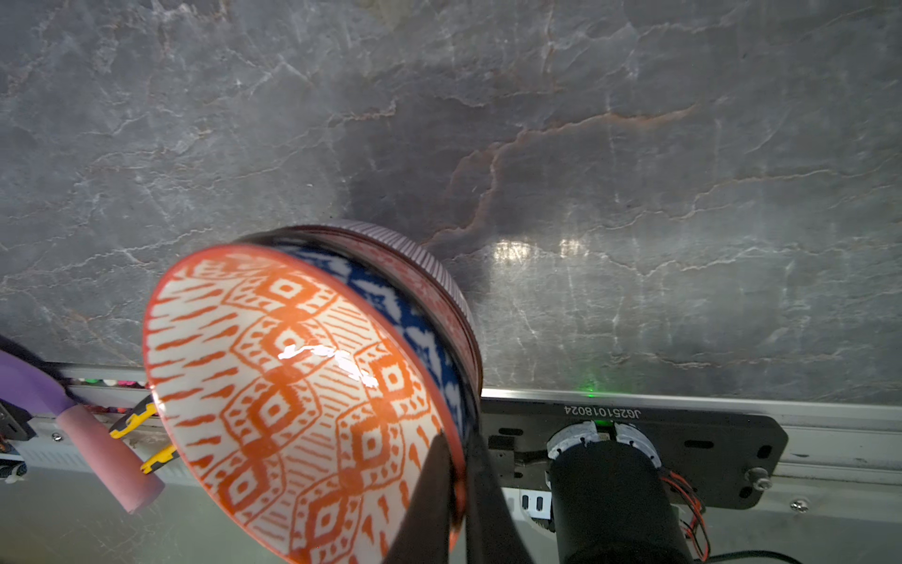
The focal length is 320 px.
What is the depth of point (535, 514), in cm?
22.0
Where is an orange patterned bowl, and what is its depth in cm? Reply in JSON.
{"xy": [305, 414], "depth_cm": 13.9}
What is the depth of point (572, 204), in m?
0.149
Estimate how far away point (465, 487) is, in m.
0.075
